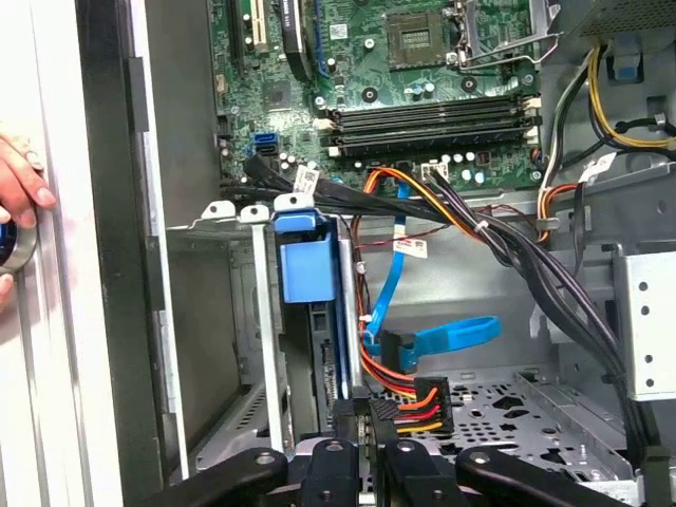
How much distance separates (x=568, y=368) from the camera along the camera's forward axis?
30.6cm

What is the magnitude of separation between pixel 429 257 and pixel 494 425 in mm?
134

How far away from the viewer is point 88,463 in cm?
36.2

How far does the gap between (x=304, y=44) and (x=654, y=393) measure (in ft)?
0.863

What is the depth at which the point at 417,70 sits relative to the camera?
31.9 centimetres

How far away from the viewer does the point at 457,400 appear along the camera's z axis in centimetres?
30.0

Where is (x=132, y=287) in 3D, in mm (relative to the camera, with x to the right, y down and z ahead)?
(-84, 12, 173)

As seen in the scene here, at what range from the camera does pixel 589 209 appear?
25.6cm

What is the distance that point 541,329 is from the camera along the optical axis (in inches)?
10.90

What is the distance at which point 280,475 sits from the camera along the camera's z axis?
10.5cm

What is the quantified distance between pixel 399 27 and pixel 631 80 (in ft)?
0.596

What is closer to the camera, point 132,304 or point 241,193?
point 132,304

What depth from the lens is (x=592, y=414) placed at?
25.3cm

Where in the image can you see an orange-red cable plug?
[442, 402]

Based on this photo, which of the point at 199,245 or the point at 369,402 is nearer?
the point at 369,402

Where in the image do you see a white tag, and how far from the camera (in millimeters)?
[409,248], 276 millimeters

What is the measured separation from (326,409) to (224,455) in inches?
2.30

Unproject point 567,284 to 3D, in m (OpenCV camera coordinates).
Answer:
(0.129, 0.015, 0.230)

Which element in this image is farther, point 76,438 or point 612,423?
point 76,438
